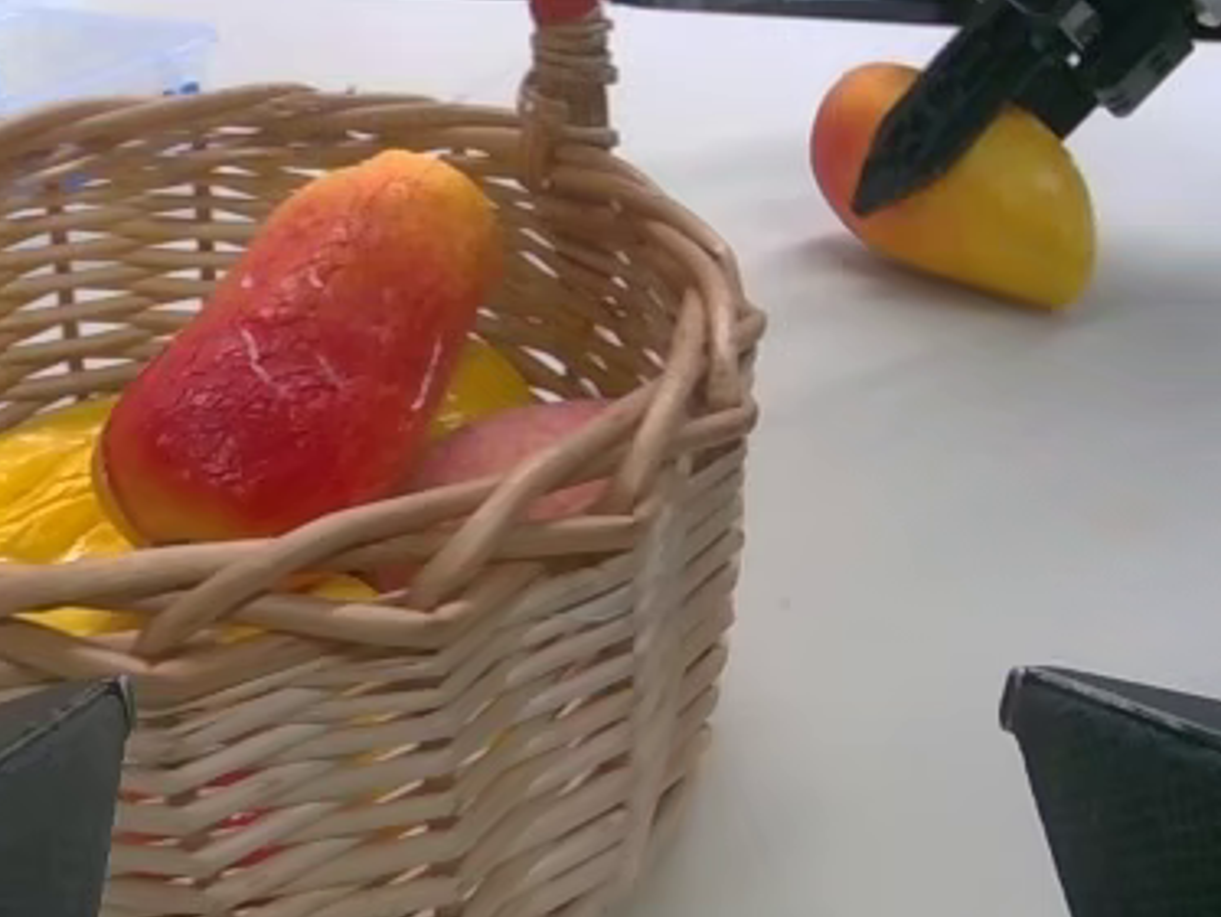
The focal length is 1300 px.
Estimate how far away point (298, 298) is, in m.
0.223
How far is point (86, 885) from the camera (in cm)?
8.8
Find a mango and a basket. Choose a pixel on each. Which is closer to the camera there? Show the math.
Mango: pixel (282, 412), depth ~ 21.2 cm
Basket: pixel (393, 794), depth ~ 16.7 cm
Depths: 16.7 < 21.2
Closer: basket
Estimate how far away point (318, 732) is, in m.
0.154
